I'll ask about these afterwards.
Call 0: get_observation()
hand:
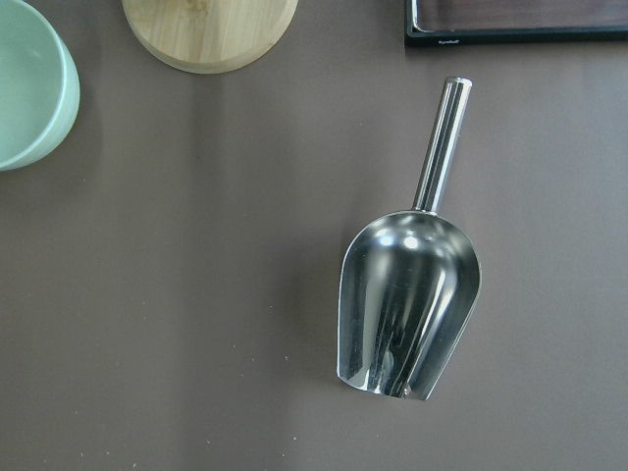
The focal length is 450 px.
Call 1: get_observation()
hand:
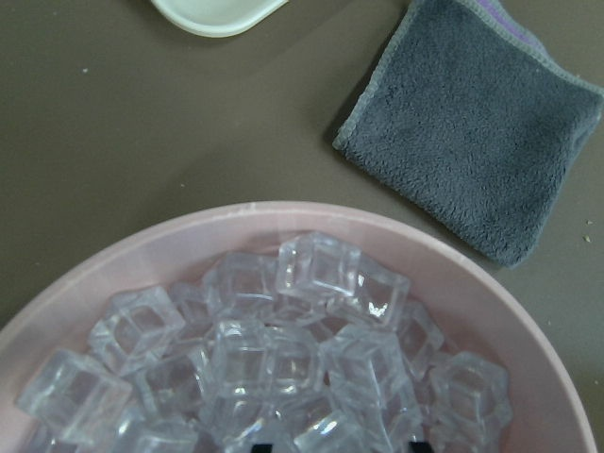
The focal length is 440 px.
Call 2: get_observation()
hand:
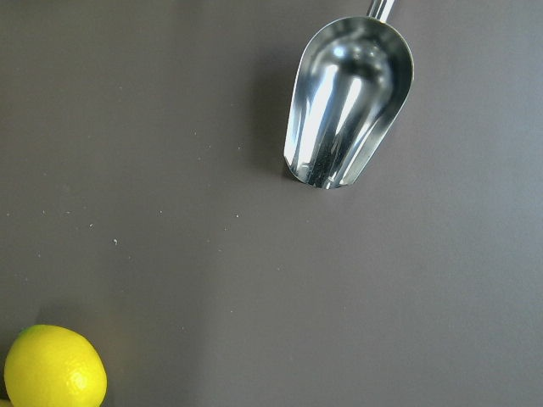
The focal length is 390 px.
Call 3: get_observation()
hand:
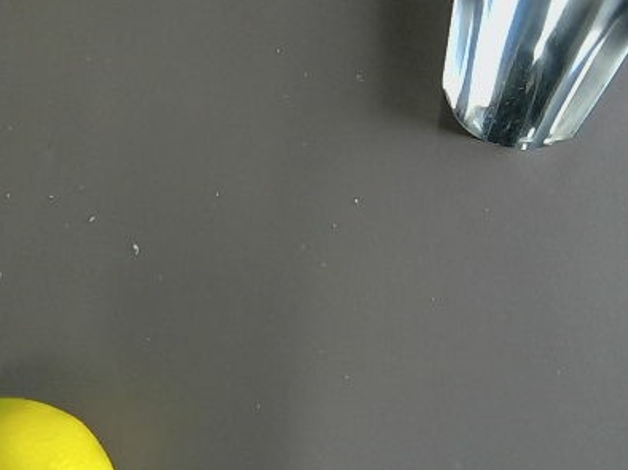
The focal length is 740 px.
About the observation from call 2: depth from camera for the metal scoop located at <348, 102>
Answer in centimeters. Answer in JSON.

{"value_cm": 36.0}

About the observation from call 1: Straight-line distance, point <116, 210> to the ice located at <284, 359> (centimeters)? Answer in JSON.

{"value_cm": 11.7}

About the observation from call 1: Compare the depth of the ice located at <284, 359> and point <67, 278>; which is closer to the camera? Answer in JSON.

{"value": "point <67, 278>"}

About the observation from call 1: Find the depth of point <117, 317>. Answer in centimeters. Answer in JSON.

{"value_cm": 14.9}

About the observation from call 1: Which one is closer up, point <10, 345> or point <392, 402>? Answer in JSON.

{"value": "point <10, 345>"}

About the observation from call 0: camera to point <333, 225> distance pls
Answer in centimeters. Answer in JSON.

{"value_cm": 36.5}

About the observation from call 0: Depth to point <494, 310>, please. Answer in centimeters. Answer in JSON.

{"value_cm": 35.4}

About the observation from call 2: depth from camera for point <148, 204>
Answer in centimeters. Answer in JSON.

{"value_cm": 36.2}

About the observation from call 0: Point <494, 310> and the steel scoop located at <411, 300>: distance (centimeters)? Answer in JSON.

{"value_cm": 6.9}

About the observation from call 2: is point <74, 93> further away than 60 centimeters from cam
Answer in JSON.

{"value": false}

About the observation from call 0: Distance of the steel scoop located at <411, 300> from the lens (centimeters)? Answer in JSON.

{"value_cm": 34.3}

